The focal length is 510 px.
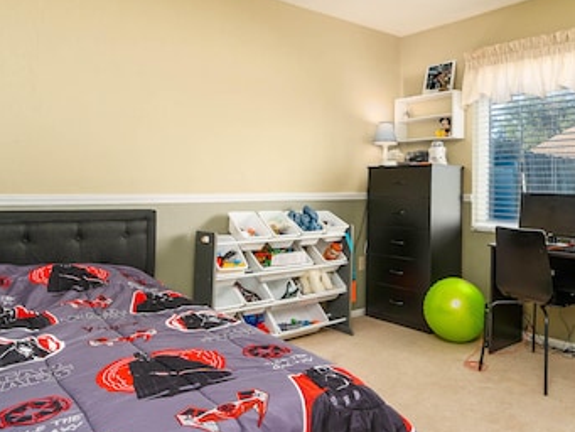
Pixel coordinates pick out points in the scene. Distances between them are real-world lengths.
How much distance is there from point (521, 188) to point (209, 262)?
2.43 m

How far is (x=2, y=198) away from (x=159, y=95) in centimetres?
109

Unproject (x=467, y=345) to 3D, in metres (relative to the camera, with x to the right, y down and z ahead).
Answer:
(1.33, 0.94, 3.66)

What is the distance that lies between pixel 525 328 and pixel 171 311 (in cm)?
260

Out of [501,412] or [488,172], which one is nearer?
[501,412]

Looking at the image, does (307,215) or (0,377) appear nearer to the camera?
(0,377)

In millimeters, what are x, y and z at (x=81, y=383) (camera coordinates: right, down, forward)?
(-606, 504, 1739)

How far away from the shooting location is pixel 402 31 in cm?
460

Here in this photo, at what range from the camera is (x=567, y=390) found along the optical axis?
2810mm

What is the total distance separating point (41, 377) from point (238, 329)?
721mm

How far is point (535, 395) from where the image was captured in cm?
277

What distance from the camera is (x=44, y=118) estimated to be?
3261 mm

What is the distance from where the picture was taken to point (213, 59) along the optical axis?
3.80m

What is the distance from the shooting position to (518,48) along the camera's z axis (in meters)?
3.63

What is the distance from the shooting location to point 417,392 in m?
2.92

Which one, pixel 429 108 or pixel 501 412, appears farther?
pixel 429 108

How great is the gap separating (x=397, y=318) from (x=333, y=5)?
263cm

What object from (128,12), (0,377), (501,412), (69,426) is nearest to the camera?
(69,426)

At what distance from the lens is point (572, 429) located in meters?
2.39

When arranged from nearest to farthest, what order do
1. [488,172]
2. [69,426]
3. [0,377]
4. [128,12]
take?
[69,426], [0,377], [128,12], [488,172]

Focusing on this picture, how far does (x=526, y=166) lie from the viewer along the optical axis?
379 centimetres

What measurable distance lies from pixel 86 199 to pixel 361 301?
2379mm

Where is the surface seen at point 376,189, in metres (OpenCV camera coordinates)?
(0.80, -0.23, 4.42)
